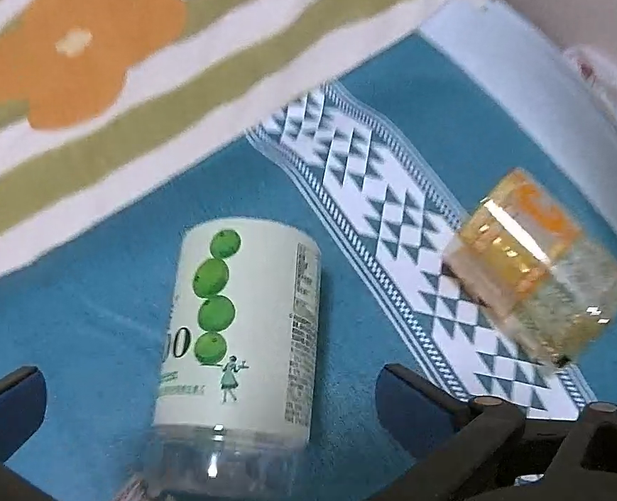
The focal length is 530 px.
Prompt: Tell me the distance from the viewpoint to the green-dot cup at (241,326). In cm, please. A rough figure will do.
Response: It's 19 cm away.

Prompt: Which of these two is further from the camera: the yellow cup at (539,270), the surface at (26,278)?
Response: Looks like the surface at (26,278).

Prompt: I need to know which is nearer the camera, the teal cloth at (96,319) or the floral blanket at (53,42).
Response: The teal cloth is nearer the lens.

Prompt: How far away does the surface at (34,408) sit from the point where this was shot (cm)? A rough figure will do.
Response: About 12 cm.

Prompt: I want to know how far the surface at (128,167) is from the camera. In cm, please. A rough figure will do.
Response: About 50 cm.

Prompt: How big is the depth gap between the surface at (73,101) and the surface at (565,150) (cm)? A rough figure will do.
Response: The surface at (73,101) sits 26 cm further back.

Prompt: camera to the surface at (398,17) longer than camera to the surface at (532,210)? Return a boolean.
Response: true

